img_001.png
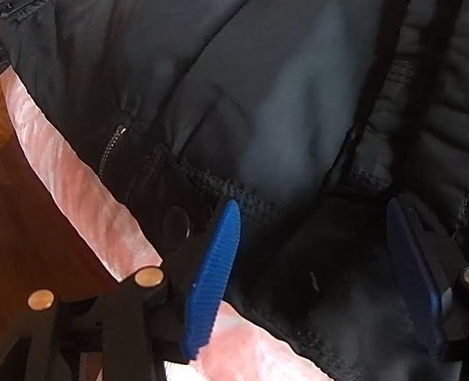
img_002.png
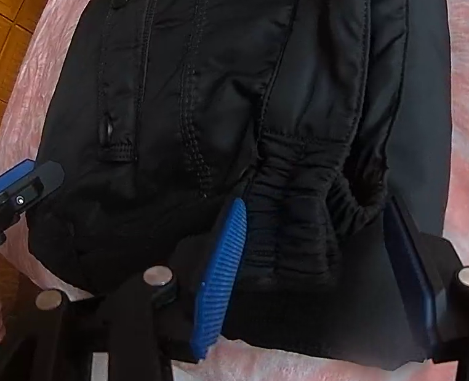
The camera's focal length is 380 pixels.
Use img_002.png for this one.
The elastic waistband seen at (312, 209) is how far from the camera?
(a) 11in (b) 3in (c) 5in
(c)
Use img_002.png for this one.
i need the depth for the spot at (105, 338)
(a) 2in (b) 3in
(b)
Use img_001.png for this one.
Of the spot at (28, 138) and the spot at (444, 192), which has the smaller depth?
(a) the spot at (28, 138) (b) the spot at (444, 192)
(b)
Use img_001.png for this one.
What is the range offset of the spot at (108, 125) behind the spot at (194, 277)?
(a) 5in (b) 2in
(a)
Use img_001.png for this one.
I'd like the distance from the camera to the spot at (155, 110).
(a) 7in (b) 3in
(a)
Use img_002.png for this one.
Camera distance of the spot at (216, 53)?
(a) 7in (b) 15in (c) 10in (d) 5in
(a)
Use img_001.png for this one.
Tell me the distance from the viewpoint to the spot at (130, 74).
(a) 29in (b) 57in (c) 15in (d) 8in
(d)
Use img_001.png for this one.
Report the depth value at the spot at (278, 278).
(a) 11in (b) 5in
(b)
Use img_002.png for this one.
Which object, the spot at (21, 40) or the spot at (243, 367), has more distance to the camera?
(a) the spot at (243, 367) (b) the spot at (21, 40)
(b)
